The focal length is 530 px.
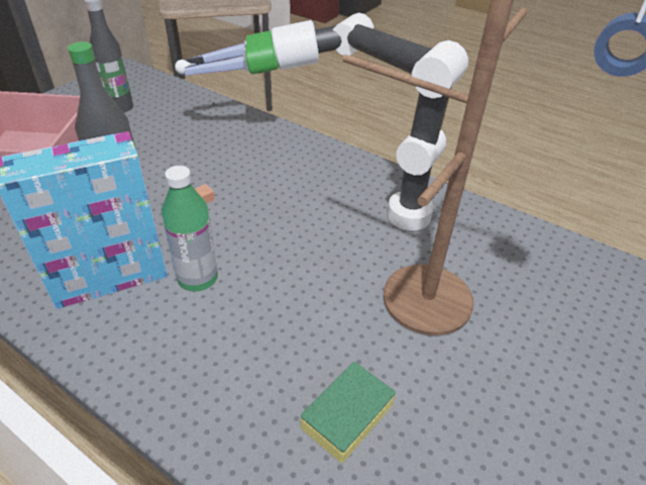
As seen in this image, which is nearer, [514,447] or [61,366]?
[514,447]

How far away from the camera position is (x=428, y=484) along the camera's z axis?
0.59 m

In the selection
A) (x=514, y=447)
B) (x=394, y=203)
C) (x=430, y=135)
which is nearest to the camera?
(x=514, y=447)

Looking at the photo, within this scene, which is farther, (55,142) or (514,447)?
(55,142)

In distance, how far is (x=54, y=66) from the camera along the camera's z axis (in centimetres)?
211.4

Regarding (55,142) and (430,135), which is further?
(55,142)

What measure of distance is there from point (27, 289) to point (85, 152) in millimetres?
263

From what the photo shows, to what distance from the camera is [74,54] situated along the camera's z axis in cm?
69.0

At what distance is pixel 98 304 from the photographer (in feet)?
2.51

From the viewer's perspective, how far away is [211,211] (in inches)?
36.41

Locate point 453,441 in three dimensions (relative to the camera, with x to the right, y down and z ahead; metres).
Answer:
(0.155, 0.235, 0.631)

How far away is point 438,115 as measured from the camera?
767 mm

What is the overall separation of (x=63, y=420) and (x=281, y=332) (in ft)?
2.80

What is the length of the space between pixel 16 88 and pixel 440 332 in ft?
6.83

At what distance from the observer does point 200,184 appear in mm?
981

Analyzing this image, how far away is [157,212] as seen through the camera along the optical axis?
36.17 inches

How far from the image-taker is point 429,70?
71.5 cm

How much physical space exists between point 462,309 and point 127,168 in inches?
19.41

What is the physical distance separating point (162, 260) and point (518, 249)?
567mm

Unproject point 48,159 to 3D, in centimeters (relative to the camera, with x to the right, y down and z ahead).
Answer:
(-33.5, -10.2, 64.4)

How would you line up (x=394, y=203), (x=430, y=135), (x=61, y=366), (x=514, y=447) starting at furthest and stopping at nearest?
(x=394, y=203), (x=430, y=135), (x=61, y=366), (x=514, y=447)

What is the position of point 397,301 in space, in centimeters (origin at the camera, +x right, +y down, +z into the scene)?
(10.7, 8.5, 76.9)

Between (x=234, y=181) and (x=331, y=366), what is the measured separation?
0.44m
